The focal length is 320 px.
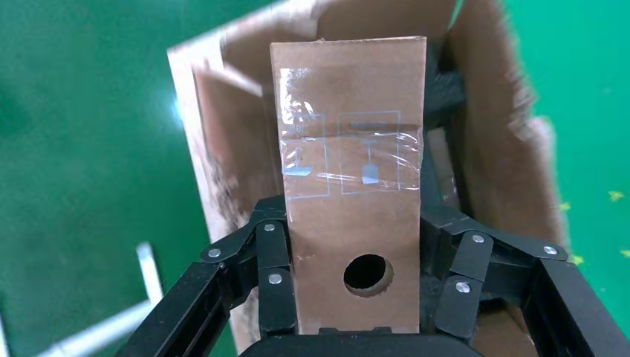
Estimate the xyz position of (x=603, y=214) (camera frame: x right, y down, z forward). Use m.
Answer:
(0.382, 0.043, 0.425)

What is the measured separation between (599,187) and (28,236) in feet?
3.25

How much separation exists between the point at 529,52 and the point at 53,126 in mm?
819

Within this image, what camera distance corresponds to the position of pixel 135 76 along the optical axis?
1.868ft

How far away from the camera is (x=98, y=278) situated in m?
0.63

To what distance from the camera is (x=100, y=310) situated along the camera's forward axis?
2.061 feet

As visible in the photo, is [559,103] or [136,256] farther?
[136,256]

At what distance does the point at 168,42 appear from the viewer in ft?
1.79

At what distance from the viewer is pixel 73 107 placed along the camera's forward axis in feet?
1.99

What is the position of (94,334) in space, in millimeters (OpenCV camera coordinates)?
(-439, 302, 636)

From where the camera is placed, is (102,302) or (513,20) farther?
(102,302)

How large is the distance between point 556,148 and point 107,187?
29.14 inches

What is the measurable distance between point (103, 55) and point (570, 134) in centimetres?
75.8

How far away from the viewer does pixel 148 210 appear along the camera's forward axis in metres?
0.59

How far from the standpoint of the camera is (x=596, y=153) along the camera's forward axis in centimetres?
42.1

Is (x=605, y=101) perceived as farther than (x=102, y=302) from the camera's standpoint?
No

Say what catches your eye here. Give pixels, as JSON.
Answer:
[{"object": "carton", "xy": [504, 149]}, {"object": "taped box", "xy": [349, 149]}]

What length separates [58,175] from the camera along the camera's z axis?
627mm
